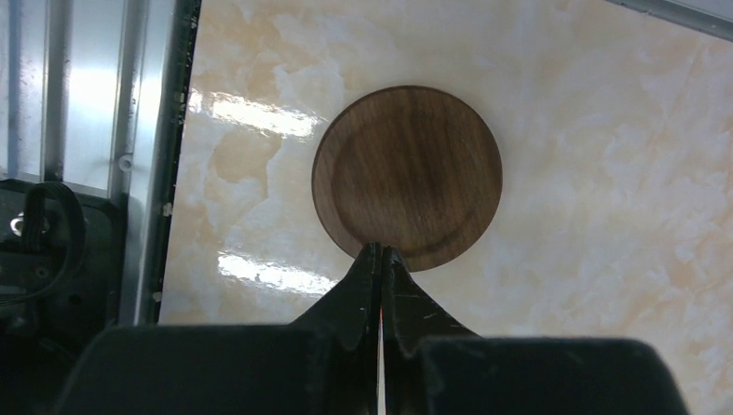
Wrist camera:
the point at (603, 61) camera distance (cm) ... 17.9
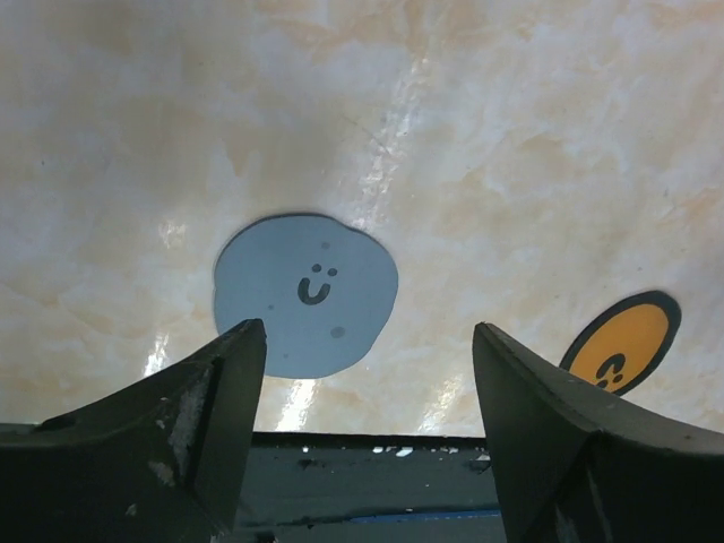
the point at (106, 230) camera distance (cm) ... 18.0
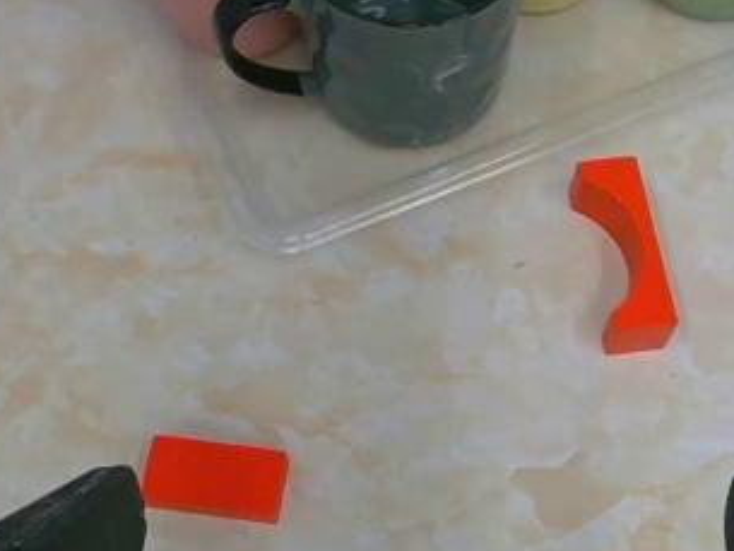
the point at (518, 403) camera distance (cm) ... 40.0
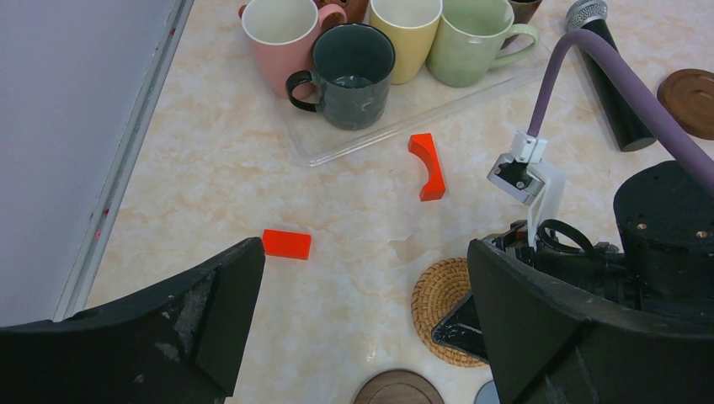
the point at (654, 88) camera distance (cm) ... 49.6
